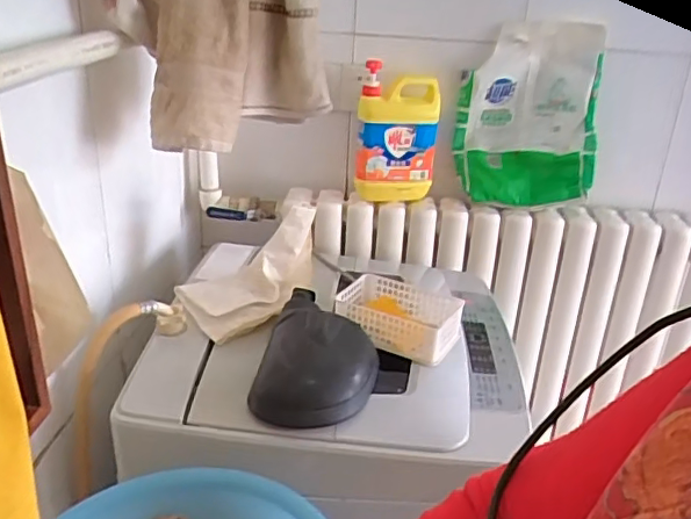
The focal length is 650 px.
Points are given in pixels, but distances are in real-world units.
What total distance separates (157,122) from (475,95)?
61.5 centimetres

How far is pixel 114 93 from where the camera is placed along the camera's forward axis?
900 millimetres

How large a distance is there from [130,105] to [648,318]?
1.018 m

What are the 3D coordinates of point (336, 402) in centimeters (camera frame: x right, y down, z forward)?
(-1.1, 16.6, 75.3)

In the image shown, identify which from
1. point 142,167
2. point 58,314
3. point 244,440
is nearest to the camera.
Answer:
point 58,314

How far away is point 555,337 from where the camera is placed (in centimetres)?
129.5

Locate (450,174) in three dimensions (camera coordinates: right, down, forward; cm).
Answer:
(20.3, -16.4, 125.2)

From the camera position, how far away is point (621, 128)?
1.148 meters

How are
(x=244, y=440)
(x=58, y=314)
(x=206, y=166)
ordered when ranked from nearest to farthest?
(x=58, y=314) → (x=244, y=440) → (x=206, y=166)

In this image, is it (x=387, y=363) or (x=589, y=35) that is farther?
(x=589, y=35)

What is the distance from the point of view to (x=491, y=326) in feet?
3.297

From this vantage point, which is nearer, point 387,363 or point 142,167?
point 387,363

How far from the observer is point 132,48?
2.803ft

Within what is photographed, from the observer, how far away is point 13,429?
1.238 feet

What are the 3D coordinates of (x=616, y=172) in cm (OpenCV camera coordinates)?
(50.2, -16.2, 119.6)

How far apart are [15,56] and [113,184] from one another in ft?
1.476

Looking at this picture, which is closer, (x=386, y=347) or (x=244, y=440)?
(x=244, y=440)

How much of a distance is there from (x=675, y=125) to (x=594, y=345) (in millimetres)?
445

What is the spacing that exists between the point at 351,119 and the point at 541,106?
0.358 meters

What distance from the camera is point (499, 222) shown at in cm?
120.8

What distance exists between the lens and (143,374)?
0.801m

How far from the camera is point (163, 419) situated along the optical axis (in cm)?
74.9

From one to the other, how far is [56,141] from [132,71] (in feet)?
0.464
